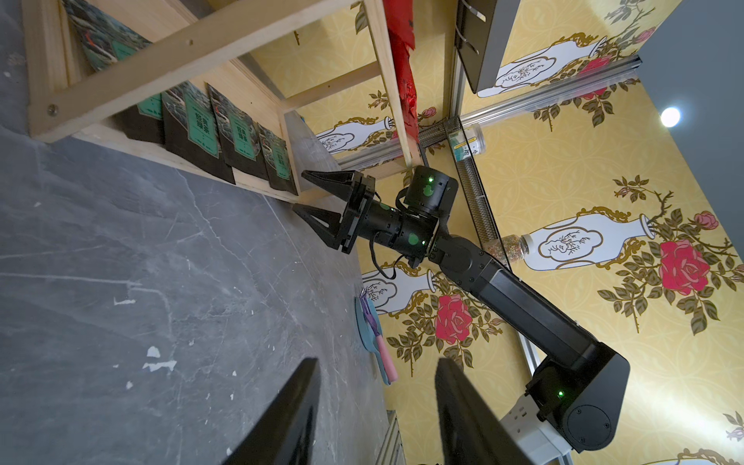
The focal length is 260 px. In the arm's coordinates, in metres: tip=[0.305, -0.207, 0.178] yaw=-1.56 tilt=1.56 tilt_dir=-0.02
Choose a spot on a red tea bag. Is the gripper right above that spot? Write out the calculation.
Red tea bag: at (404, 76)
Where the gripper would land: (21, 452)
Offset right in the image ≈ -0.076 m (measured parallel to the ground, though from here the point appears right of the landing spot)
Offset up in the image ≈ 0.168 m
Image right, in the arm's axes = (cos(yaw), sin(yaw)) = (cos(-1.56), sin(-1.56)) = (0.011, -1.000)
Image up, in the arm's axes = (-sin(yaw), cos(yaw)) = (1.000, 0.011)
Move = offset right * image right + offset up * image up = -0.076 * (0.011, -1.000) + 0.168 * (1.000, 0.011) = (0.167, 0.078) m
Target = tip + move = (0.305, -0.207) + (0.167, 0.078) = (0.472, -0.129) m
Distance to move = sqrt(0.167^2 + 0.078^2) = 0.184 m
Lined up (within 0.02 m)? 0.184 >= 0.02, so no
